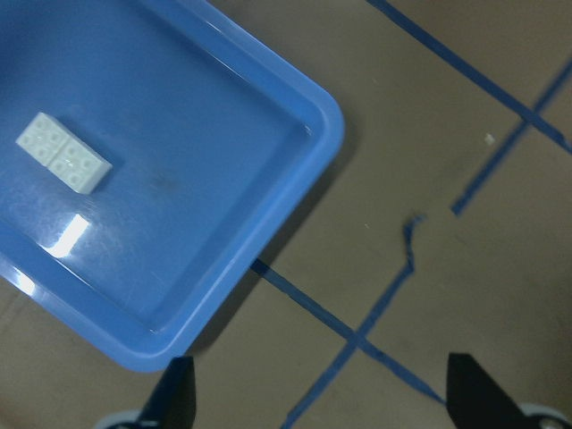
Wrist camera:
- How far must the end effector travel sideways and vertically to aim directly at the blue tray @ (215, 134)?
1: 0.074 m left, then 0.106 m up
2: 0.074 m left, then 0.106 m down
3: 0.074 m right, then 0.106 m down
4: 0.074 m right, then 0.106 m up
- 1: 0.074 m left, then 0.106 m up
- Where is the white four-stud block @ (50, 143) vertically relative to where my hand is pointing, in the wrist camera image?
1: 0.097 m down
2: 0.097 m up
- 2: 0.097 m up
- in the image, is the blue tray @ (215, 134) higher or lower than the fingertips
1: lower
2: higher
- 2: higher
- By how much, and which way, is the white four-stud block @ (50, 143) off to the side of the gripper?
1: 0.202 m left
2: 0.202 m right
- 1: 0.202 m left
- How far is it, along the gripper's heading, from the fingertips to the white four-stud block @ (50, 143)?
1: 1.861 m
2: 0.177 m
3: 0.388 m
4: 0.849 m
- 2: 0.177 m
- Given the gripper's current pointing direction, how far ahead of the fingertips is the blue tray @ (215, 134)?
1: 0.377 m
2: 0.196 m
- 2: 0.196 m
